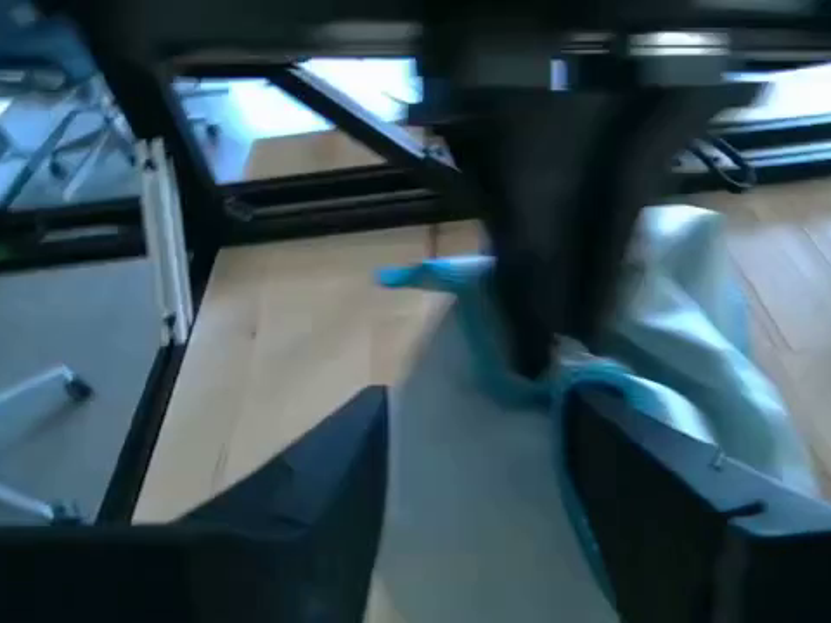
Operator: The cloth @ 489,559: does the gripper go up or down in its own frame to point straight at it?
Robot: Move down.
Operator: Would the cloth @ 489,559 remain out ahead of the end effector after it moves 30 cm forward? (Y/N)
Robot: N
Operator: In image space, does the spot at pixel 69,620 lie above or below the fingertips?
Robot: In the photo, the spot at pixel 69,620 is below the fingertips.
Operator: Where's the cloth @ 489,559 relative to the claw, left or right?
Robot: Pretty sure it's right.
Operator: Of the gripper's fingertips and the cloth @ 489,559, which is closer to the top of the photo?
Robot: The gripper's fingertips are closer to the top edge than the cloth @ 489,559.
